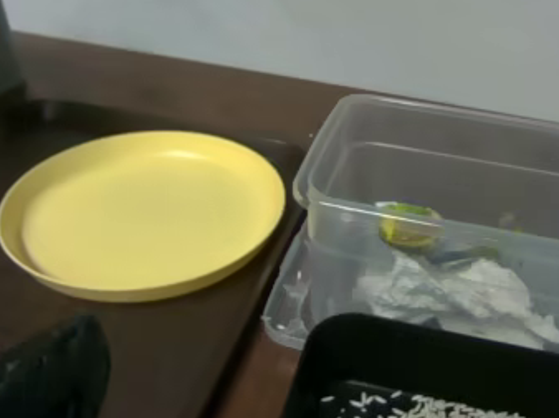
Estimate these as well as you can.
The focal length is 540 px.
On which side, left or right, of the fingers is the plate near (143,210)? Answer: With the gripper as reference, the plate near (143,210) sits to the left.
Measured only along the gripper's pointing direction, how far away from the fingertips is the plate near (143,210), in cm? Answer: Looking down the gripper's axis, the fingertips are behind the plate near (143,210) by 26.2 cm.
